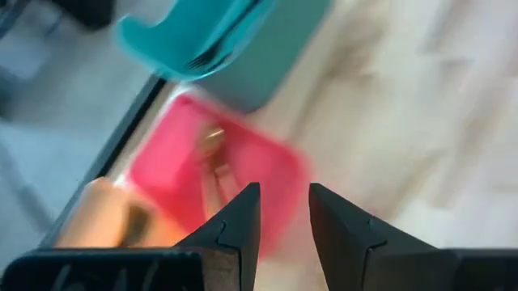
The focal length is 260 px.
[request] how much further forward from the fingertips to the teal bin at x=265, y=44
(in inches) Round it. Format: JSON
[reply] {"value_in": 7}
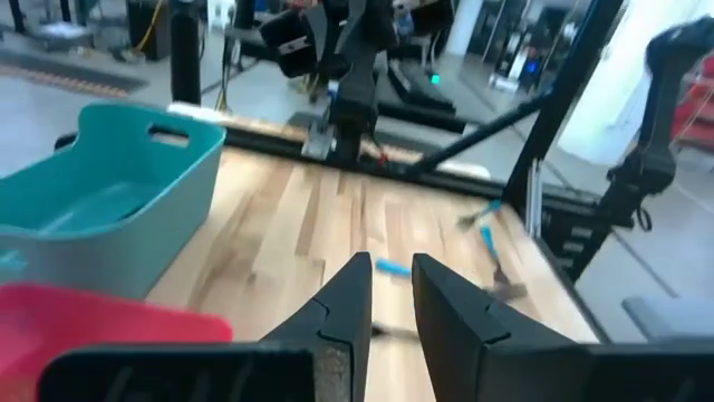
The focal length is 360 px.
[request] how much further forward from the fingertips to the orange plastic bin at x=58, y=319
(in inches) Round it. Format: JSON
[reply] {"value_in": 6}
